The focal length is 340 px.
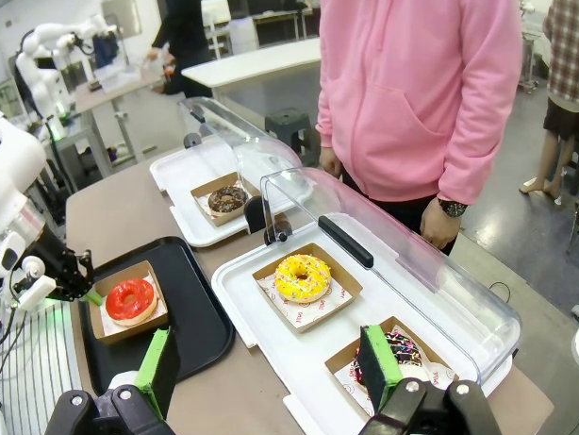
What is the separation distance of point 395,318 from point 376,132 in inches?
12.29

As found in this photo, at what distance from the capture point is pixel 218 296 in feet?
1.790

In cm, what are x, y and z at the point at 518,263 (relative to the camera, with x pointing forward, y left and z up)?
(151.6, -119.8, -23.0)

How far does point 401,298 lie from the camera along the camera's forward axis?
507 millimetres

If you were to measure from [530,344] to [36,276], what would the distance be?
1.686m

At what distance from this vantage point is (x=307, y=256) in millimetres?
573

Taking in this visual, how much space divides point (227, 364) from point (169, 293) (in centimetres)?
19.6

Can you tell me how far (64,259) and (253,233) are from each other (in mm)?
372

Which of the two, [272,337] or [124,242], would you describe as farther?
[124,242]

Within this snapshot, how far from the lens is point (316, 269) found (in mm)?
545

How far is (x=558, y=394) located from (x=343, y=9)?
1538 mm

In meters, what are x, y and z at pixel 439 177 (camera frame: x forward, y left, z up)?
(0.580, -0.272, 0.073)

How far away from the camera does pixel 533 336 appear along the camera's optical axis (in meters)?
1.190

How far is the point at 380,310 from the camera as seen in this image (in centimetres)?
49.5

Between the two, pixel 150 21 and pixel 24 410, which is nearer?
pixel 24 410

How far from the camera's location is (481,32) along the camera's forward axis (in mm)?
391

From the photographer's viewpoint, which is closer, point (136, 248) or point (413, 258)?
point (413, 258)

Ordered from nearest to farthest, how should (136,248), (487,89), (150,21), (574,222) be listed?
(487,89), (136,248), (574,222), (150,21)

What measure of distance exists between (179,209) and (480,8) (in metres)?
0.732

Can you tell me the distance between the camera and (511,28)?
36.2 centimetres

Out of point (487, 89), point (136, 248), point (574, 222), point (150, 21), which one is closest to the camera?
point (487, 89)

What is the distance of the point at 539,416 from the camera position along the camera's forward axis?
0.330m

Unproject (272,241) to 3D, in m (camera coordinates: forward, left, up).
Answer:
(0.622, 0.032, -0.043)
